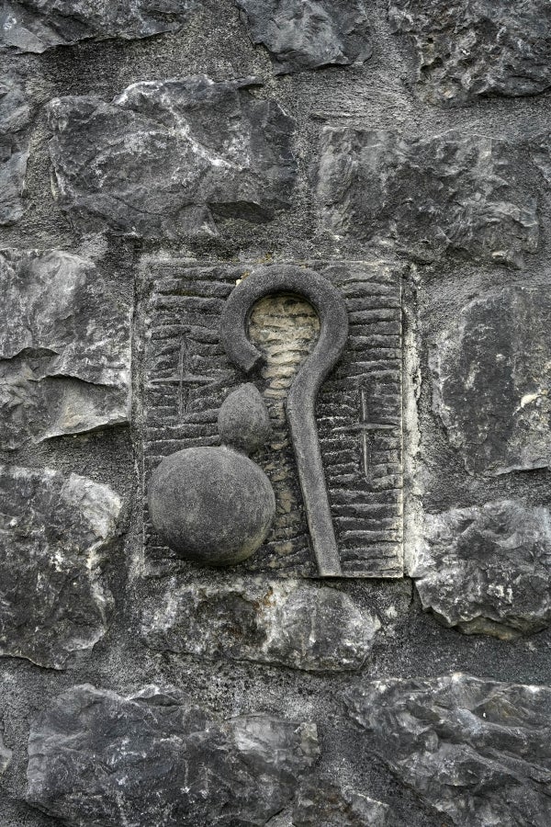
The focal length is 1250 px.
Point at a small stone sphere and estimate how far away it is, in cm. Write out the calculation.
Pixel: (211, 504)
Edges: (151, 477), (267, 531)
Apparent size = sqrt((267 - 151)^2 + (531 - 477)^2) = 128 px
Physical size: about 15.0 cm
Distance = focal length * physical size / apparent size = 1250 * 15.0 / 128 = 146.5 cm
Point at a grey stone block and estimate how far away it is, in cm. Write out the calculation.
Pixel: (173, 156)
Edges: (53, 160), (292, 154)
Apparent size = sqrt((292 - 53)^2 + (160 - 154)^2) = 239 px
Physical size: about 31.2 cm
Distance = focal length * physical size / apparent size = 1250 * 31.2 / 239 = 163.2 cm
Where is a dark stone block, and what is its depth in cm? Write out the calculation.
Pixel: (338, 407)
Edges: (162, 261), (401, 575)
Apparent size = sqrt((401 - 162)^2 + (575 - 261)^2) = 395 px
Physical size: about 49.7 cm
Distance = focal length * physical size / apparent size = 1250 * 49.7 / 395 = 157.3 cm
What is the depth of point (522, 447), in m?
1.552
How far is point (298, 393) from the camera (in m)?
1.541
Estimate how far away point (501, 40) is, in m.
1.610
